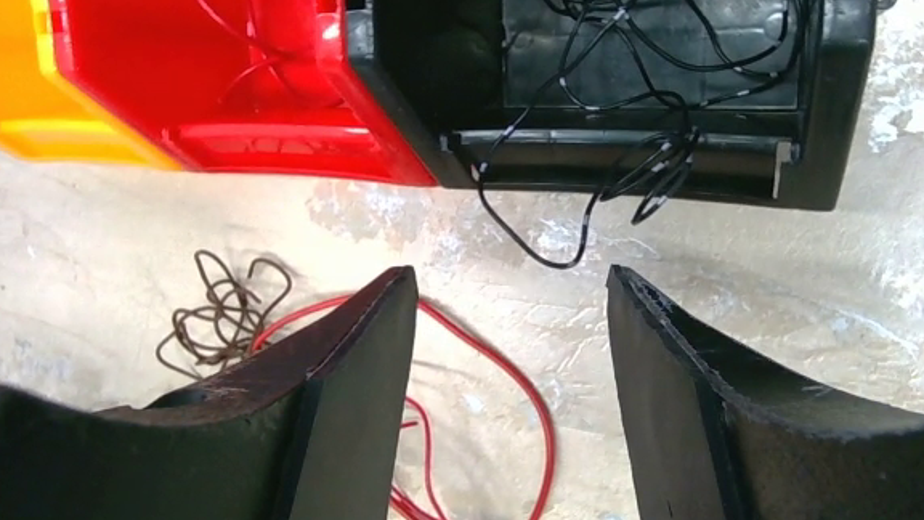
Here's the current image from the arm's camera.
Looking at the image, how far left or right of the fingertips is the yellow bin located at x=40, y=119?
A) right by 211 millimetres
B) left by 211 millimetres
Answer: B) left by 211 millimetres
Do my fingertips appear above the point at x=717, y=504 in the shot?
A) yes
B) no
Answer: A) yes
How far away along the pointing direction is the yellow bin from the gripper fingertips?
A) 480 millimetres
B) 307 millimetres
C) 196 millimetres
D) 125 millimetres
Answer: D) 125 millimetres
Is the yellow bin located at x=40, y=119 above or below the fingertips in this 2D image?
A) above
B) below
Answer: A) above
